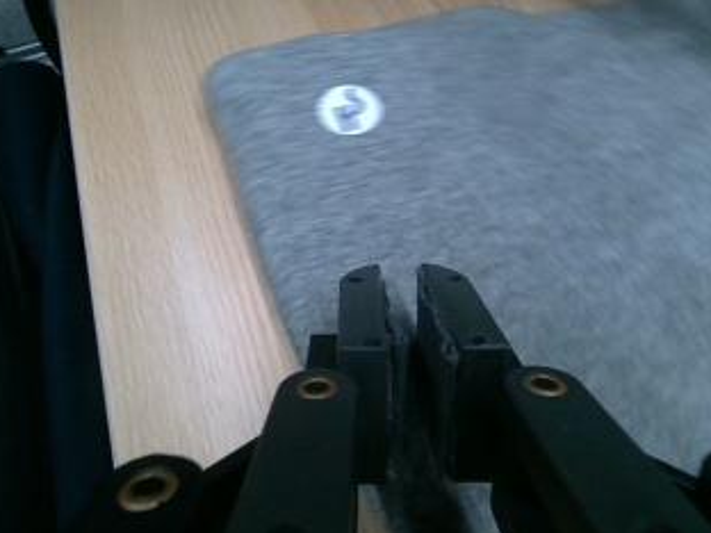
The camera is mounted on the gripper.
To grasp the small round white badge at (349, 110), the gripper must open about 2.7 centimeters.
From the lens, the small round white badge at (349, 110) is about 19.9 centimeters away.
